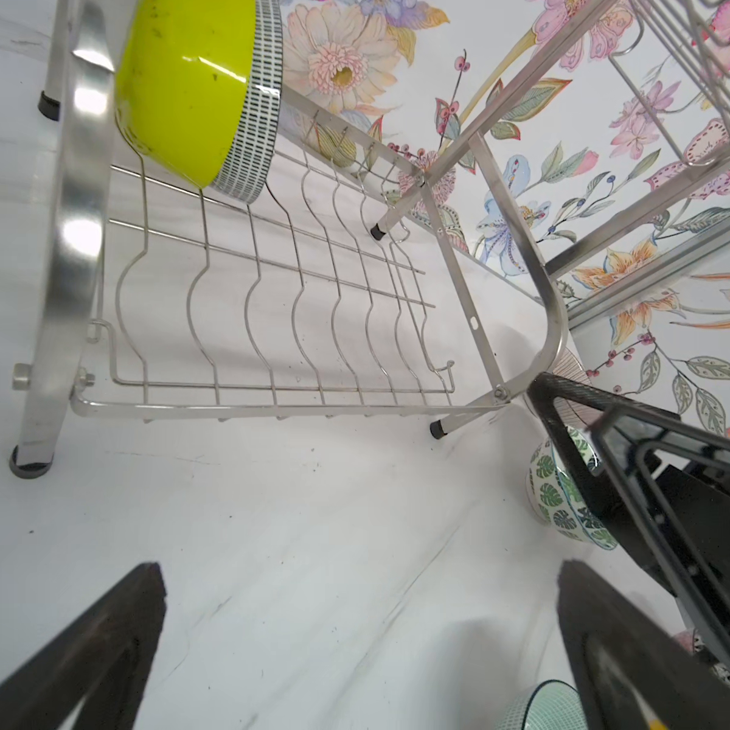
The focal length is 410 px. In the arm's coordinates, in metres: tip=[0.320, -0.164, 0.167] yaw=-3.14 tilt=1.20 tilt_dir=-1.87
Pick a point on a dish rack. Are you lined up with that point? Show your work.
Dish rack: pixel (289, 308)
Going straight down, the gripper lands at: (153, 639)
Offset right in the picture ≈ 0.045 m
Offset up in the picture ≈ 0.220 m
Picture right, in the arm's axes = (cos(yaw), sin(yaw)) = (cos(-3.14), sin(-3.14)) = (-1.000, -0.002)
Picture up, in the arm's axes = (-sin(yaw), cos(yaw)) = (0.002, -1.000)
Move = offset right × picture right + offset up × picture up = 0.045 × (-1.000, -0.002) + 0.220 × (0.002, -1.000) = (-0.045, -0.220) m
Target = tip + move = (0.320, -0.164) + (-0.045, -0.220) = (0.275, -0.384) m
Distance to move = √((-0.045)² + (-0.220)²) = 0.225 m
Lined up (within 0.02 m)? 0.225 ≥ 0.02, so no
